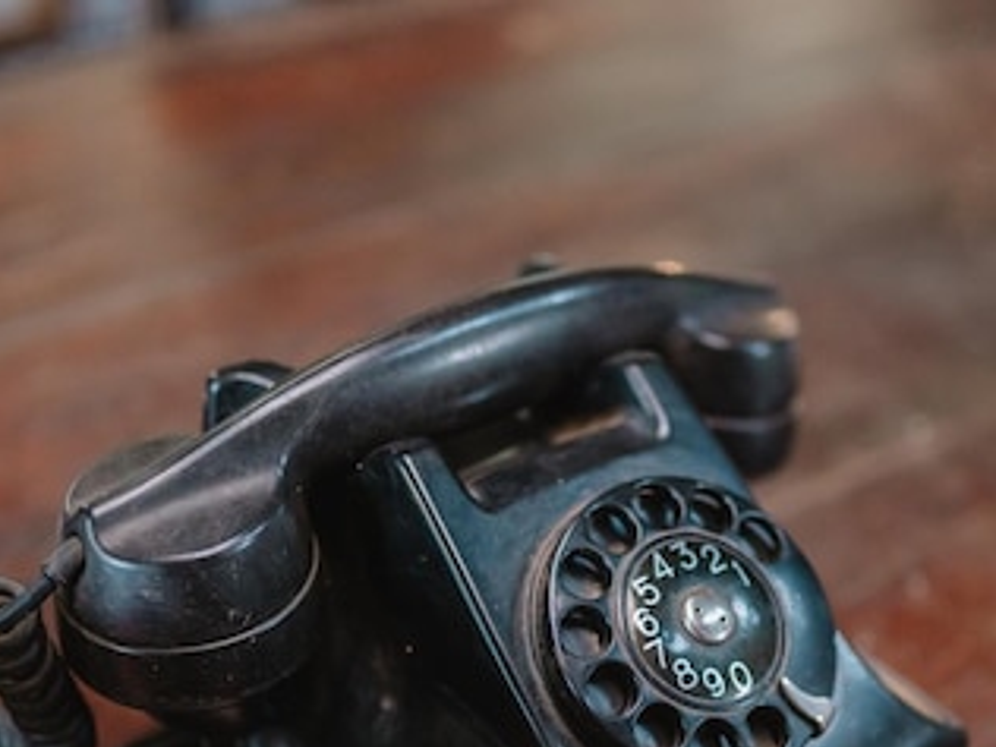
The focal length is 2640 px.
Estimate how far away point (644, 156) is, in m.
1.111
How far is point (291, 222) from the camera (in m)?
1.048
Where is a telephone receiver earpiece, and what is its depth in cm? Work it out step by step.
Location: (272, 433)
Opposite edges: (58, 616), (764, 288)
Span in the image = sqrt((764 - 58)^2 + (616 - 288)^2) = 778 px
True span: about 19.2 cm
Distance = focal length * true span / span in the image = 2640 * 19.2 / 778 = 65.2 cm
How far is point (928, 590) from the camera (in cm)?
83.0
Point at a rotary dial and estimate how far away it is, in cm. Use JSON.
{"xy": [688, 635], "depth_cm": 66.8}
